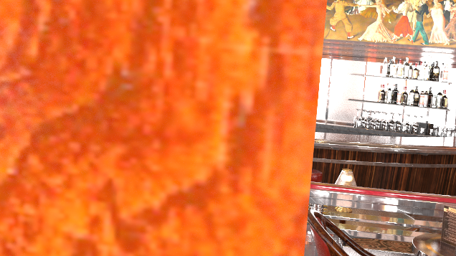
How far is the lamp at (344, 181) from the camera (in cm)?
388.4
